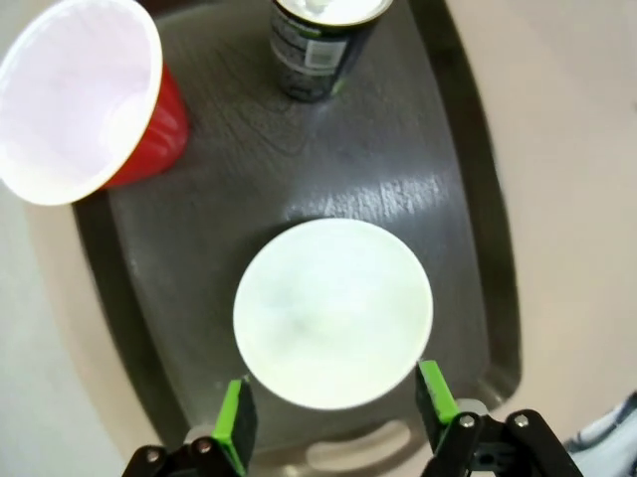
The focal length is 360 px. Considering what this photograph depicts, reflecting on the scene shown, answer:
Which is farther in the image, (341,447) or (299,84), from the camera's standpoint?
(341,447)

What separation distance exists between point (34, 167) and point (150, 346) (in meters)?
0.157

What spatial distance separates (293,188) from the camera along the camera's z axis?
240 millimetres

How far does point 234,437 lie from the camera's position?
0.101 m

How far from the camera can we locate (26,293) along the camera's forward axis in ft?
0.732

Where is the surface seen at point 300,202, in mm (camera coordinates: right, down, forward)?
(-7, -30, 241)

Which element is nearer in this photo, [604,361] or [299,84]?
[299,84]

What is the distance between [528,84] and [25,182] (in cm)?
34.8

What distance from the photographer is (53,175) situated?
13.5 cm

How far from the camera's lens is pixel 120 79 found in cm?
17.8

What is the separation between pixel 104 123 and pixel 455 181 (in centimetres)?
24.4

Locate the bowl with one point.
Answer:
[332,313]

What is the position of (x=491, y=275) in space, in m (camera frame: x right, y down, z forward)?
(0.137, 0.022, 0.251)

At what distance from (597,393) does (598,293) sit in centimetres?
11.8

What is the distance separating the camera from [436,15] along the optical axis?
218 millimetres

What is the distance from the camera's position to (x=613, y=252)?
0.284 metres

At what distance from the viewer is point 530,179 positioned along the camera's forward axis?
25.2 cm
